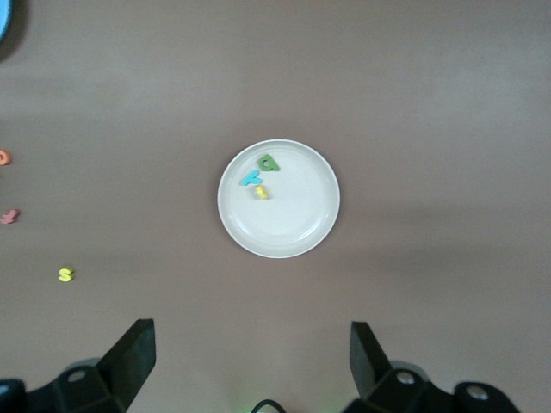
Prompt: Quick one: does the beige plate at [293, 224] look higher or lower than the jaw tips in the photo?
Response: In the photo, the beige plate at [293, 224] appears higher than the jaw tips.

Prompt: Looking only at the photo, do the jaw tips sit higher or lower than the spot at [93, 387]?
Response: The jaw tips are higher in the photo.

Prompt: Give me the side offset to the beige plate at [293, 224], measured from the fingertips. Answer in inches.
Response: 1.6 in right, more or less.

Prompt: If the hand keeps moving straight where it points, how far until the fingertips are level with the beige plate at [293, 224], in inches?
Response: 16.1 in forward.

